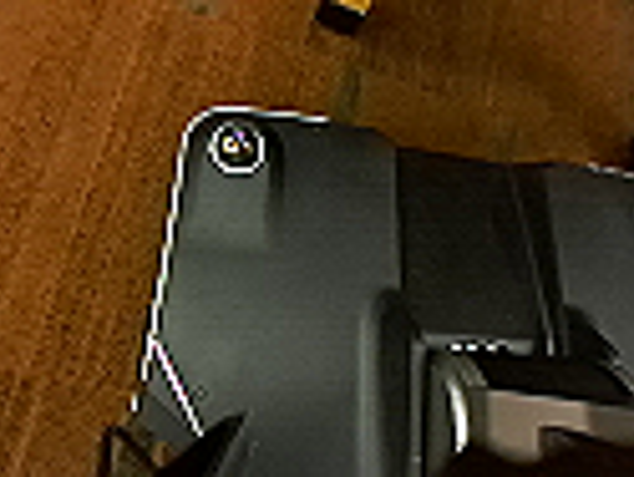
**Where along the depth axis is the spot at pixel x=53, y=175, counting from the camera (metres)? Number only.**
0.680

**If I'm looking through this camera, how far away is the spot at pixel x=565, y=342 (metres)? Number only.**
0.473

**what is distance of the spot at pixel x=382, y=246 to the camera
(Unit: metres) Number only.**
0.458

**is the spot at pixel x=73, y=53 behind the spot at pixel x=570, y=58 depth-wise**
nope

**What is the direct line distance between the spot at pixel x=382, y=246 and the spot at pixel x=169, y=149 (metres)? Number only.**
0.423

